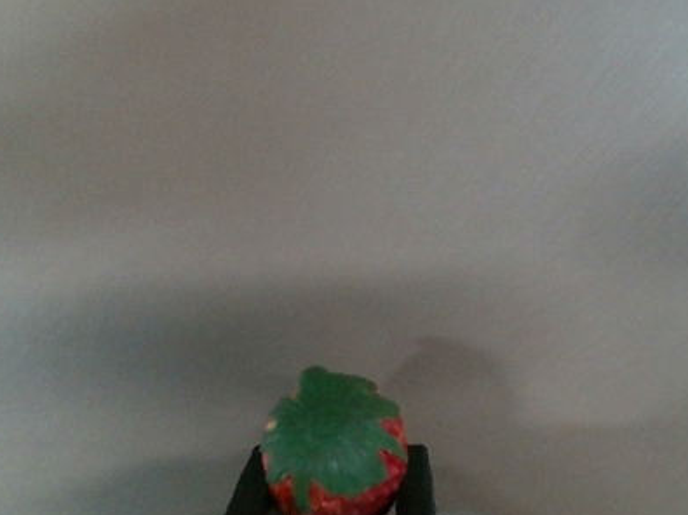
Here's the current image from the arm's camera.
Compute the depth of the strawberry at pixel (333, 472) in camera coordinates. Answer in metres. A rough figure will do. 0.13 m.
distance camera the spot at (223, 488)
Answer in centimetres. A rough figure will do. 20 cm.
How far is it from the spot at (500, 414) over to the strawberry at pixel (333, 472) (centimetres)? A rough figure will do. 7 cm.
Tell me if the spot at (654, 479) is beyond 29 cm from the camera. Nope.
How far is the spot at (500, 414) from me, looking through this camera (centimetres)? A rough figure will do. 18 cm.
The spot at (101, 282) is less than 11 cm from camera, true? Nope.
